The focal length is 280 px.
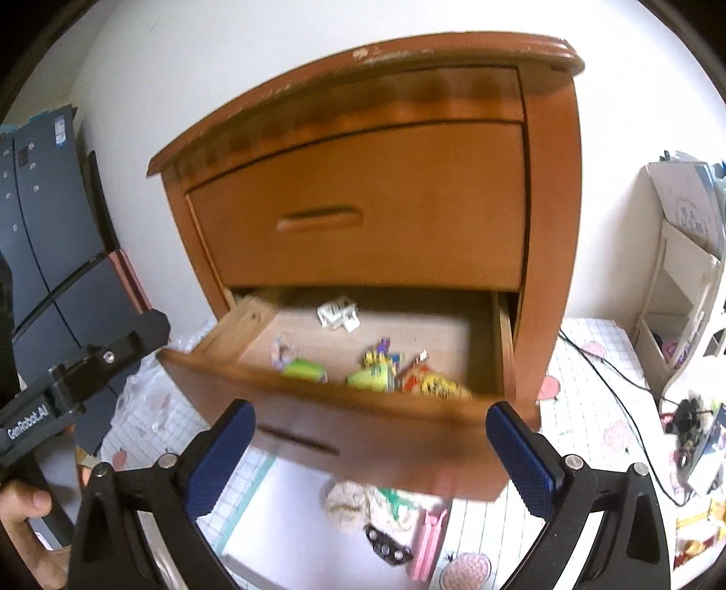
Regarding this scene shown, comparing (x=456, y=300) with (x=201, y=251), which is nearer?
(x=201, y=251)

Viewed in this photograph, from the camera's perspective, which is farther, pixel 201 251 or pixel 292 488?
pixel 292 488

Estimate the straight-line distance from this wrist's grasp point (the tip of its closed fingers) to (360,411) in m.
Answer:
0.048

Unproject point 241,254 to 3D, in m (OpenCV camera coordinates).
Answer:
(-0.160, -0.081, 0.321)

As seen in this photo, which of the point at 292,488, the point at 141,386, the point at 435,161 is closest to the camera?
the point at 435,161

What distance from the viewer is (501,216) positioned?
200 millimetres

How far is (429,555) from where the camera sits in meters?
0.247

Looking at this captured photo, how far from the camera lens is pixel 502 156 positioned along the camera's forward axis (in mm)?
170

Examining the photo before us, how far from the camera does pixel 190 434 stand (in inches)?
19.16

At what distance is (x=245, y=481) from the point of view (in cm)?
39.2

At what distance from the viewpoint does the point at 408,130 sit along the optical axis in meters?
0.183

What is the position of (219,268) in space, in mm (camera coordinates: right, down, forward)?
(-209, -71, 349)

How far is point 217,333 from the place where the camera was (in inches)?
13.62

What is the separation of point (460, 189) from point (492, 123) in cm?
6.3

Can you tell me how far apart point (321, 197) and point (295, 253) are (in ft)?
0.240

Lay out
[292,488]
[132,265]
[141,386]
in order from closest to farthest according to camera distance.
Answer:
[292,488] < [141,386] < [132,265]

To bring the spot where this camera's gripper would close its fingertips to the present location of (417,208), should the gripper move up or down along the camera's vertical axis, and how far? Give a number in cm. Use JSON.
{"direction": "up", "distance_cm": 13.1}

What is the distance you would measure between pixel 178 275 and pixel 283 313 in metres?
0.915

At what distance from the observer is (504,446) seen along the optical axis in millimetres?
87

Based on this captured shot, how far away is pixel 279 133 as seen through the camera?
0.688 ft

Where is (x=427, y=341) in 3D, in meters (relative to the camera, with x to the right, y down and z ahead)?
(0.077, 0.028, 0.355)

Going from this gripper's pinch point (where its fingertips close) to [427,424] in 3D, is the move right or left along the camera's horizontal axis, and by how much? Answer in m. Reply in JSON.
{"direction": "right", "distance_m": 0.034}

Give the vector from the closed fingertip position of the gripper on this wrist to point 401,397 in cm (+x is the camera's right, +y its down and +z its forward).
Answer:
(1.9, 1.2, 3.8)

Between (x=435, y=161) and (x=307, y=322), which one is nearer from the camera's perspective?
(x=435, y=161)

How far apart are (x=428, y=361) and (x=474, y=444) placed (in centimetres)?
17.2

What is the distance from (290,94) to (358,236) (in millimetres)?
152

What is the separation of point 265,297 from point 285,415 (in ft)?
0.895
